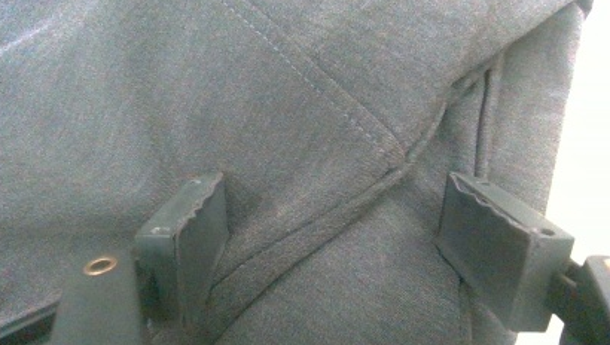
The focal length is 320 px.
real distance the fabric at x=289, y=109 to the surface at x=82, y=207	79 millimetres
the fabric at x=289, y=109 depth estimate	110 millimetres
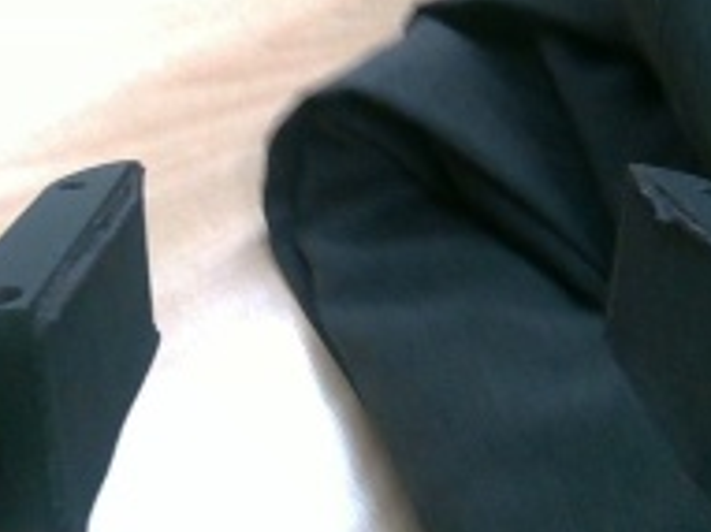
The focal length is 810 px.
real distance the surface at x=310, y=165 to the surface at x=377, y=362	54 millimetres
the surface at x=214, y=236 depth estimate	188 millimetres
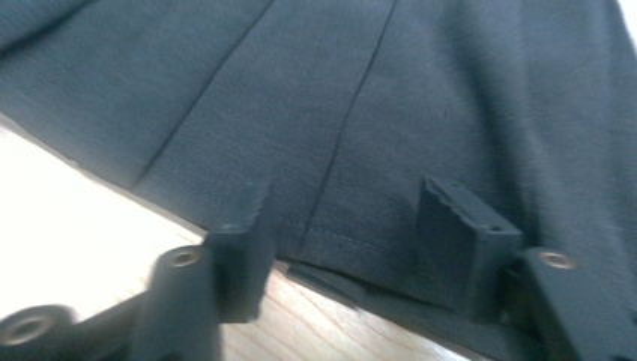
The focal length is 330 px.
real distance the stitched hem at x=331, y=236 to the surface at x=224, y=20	136 millimetres
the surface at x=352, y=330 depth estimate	97 millimetres
